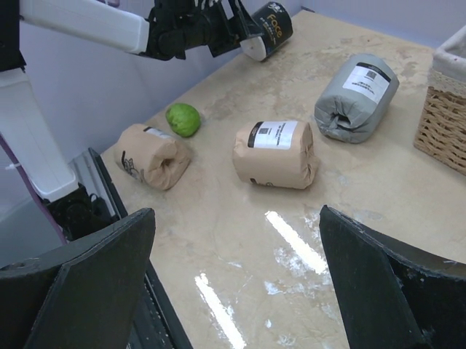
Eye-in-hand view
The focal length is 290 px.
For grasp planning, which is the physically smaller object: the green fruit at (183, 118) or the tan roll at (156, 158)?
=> the green fruit
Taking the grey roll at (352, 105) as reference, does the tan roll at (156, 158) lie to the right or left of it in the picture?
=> left
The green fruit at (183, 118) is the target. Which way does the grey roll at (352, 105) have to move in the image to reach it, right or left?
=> left
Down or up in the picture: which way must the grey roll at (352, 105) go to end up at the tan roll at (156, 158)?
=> down
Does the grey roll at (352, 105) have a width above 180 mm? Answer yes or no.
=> no
